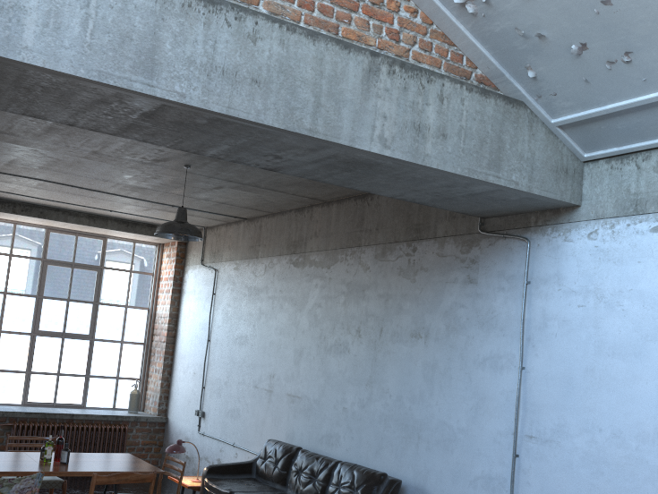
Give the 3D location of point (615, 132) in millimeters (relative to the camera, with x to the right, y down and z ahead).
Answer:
(2073, -826, 5729)

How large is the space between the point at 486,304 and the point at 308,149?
251 centimetres

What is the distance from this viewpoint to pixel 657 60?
4.94 metres

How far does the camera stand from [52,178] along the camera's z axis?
31.9 feet

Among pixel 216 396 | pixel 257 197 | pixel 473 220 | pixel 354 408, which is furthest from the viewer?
pixel 216 396

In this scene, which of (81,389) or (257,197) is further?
(81,389)

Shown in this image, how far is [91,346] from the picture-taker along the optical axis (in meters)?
13.1

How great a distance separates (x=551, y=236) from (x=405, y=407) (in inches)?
91.0

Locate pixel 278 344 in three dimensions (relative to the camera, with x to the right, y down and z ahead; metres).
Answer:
(-0.63, 1.24, 10.00)

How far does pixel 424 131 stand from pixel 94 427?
869 cm

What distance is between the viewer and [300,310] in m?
9.67

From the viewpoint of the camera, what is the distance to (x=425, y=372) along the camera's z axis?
24.4ft

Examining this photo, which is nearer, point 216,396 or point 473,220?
point 473,220

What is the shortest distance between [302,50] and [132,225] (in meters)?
8.41

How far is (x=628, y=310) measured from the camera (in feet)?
18.4

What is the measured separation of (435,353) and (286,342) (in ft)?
9.50

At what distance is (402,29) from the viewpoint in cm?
545

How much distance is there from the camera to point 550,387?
6.13 metres

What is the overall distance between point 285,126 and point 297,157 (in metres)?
0.69

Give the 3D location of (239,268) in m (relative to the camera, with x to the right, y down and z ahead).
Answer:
(-1.28, 0.30, 11.35)

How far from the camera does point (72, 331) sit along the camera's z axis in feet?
42.6

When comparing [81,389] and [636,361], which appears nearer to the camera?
[636,361]

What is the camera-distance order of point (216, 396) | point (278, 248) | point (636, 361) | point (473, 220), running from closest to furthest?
point (636, 361) → point (473, 220) → point (278, 248) → point (216, 396)
